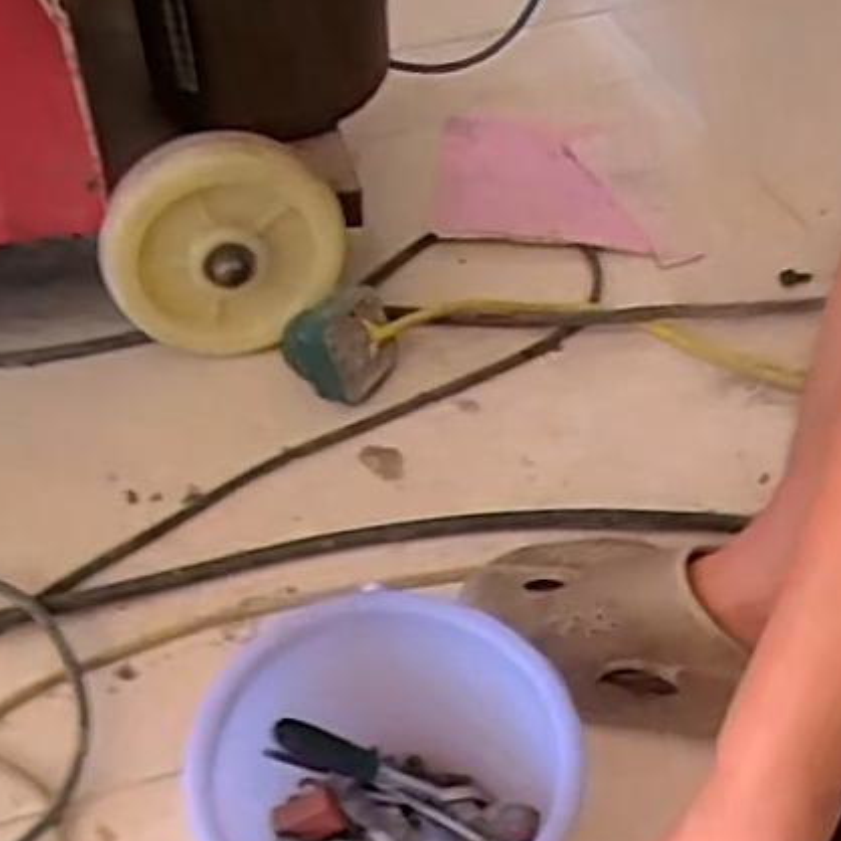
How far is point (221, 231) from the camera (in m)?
0.89
